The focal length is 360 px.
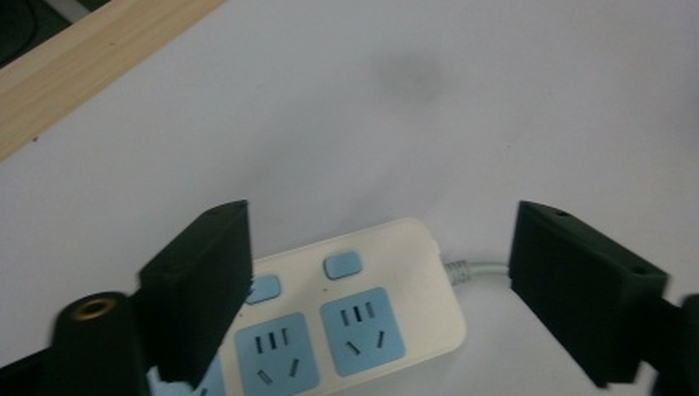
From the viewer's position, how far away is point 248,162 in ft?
0.78

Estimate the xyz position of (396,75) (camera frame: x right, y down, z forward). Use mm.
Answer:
(35, -92, 268)

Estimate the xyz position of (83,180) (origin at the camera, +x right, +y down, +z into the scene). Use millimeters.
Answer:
(-171, -11, 228)

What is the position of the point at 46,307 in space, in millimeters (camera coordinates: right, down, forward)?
(-171, 62, 201)

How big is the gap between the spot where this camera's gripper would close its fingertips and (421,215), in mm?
121

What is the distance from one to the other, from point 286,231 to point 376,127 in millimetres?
96

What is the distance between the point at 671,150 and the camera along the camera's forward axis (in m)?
0.25

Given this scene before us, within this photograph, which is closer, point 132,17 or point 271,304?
point 271,304

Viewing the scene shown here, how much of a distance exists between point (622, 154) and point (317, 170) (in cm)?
21.5

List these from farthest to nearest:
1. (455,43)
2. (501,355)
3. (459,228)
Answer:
1. (455,43)
2. (459,228)
3. (501,355)

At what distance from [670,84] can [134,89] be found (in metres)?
0.40

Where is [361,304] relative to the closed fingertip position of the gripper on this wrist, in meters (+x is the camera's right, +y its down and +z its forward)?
(-0.004, 0.045, 0.065)

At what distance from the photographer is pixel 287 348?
169 mm

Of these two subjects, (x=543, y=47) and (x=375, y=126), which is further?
(x=543, y=47)

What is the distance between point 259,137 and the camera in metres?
0.24

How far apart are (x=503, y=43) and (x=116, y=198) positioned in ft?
0.99

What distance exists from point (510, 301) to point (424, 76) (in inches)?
6.59

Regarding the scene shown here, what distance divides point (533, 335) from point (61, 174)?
30.7 centimetres

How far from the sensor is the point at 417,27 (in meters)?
0.29

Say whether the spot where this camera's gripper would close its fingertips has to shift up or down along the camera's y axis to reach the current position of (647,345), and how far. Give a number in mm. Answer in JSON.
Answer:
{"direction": "down", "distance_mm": 20}

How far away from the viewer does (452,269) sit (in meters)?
0.20

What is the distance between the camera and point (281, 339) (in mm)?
170

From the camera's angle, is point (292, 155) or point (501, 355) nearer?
point (501, 355)

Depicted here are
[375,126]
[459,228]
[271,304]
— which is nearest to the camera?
[271,304]

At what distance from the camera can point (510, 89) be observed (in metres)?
0.27

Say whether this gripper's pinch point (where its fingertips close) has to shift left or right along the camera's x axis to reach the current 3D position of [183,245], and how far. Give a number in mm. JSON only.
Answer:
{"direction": "left", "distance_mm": 44}

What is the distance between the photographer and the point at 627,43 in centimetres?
28.9
